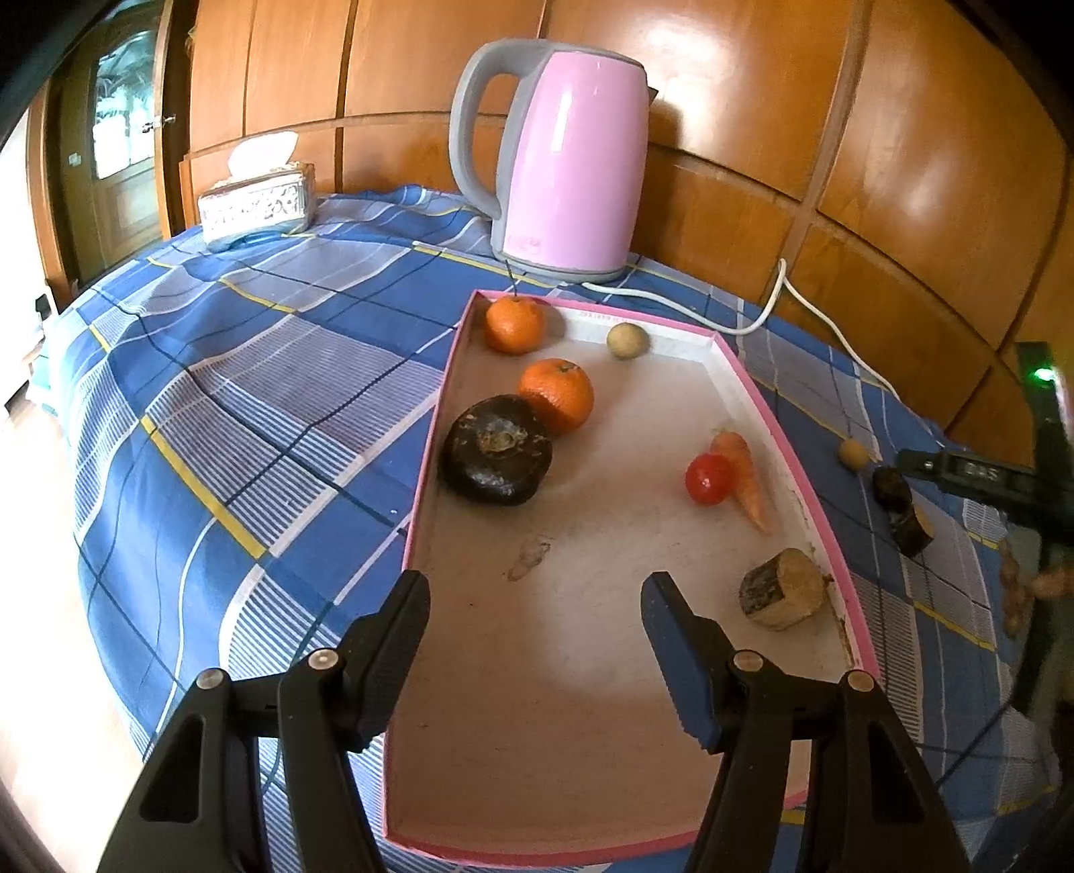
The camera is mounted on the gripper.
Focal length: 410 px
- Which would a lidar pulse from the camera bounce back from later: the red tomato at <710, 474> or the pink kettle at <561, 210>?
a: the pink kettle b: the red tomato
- a: the pink kettle
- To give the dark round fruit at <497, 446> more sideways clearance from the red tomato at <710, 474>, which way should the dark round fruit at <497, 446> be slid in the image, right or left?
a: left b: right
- a: left
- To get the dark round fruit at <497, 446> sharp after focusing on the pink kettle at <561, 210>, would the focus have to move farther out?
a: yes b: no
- b: no
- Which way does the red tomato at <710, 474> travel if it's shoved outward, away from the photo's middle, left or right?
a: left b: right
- b: right
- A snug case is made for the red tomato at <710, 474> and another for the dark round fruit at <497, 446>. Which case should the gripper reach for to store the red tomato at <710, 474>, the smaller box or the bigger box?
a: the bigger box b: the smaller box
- b: the smaller box
